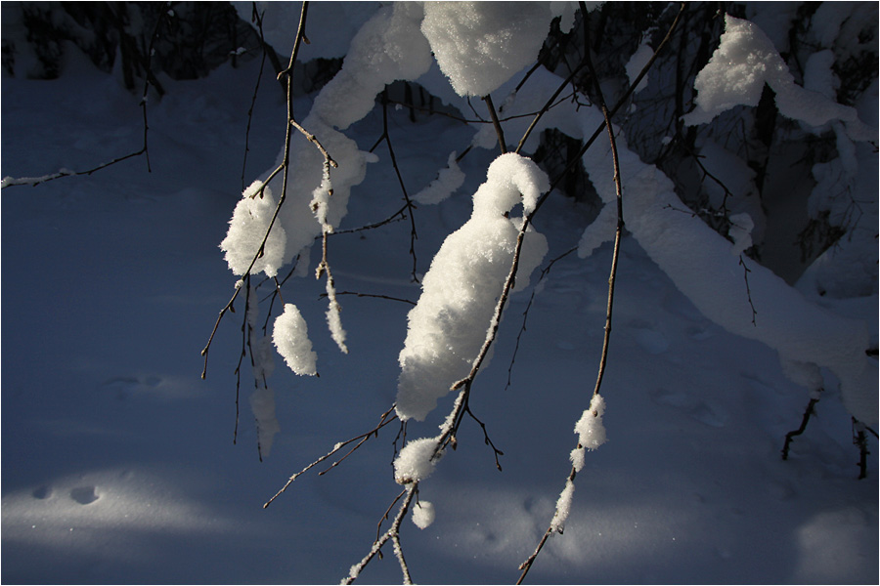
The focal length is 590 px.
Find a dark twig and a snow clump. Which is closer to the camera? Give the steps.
Dark twig: at (401, 182), depth: about 69.6 cm
Snow clump: at (468, 286), depth: about 49.2 cm
Comparison: 49.2 < 69.6
Answer: snow clump
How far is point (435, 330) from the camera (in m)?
0.495
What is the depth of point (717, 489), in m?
1.020
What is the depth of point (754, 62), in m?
0.687
